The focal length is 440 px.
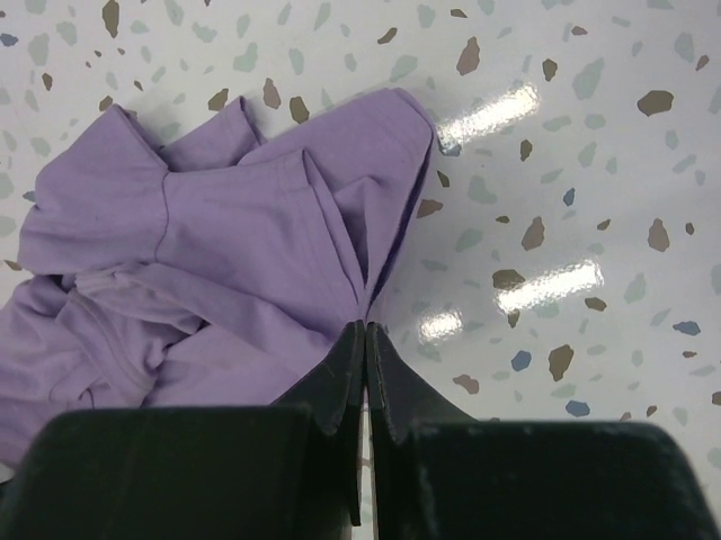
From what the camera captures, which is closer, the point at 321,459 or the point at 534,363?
the point at 321,459

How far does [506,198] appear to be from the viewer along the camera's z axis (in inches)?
11.31

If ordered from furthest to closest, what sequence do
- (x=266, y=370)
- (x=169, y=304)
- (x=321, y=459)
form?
(x=266, y=370), (x=169, y=304), (x=321, y=459)

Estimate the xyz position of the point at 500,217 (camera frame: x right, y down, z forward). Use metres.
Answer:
(0.086, -0.039, 0.290)

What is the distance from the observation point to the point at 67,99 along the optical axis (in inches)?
13.16

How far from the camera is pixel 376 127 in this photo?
0.935ft

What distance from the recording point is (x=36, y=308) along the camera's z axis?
0.31 metres

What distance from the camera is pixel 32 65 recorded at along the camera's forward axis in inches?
13.16

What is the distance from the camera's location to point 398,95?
0.914ft

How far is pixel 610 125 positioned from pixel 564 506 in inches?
11.55

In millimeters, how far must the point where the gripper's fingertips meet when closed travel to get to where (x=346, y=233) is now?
153

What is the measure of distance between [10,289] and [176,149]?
208mm

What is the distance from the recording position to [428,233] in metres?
0.30

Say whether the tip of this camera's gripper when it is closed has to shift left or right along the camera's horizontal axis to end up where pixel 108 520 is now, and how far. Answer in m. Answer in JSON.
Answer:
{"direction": "left", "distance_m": 0.016}

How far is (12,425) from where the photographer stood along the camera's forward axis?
0.38 metres

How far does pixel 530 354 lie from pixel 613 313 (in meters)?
0.06

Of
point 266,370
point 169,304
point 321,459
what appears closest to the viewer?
point 321,459

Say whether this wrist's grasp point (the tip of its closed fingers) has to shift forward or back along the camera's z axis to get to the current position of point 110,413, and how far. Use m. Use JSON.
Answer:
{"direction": "back", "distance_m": 0.115}

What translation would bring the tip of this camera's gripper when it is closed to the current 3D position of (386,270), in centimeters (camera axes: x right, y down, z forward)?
(1.3, -2.2, 15.3)

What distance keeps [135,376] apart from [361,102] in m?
0.24

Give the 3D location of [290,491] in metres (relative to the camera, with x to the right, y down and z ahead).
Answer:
(-0.006, 0.016, 0.033)

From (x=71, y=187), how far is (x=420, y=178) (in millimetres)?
242

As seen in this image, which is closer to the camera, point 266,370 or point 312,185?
point 312,185

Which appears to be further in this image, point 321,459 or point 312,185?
point 312,185

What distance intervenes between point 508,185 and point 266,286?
17.8cm

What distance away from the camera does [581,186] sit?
27.7 centimetres

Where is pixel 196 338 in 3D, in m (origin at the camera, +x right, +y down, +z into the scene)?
(-0.122, 0.043, 0.312)
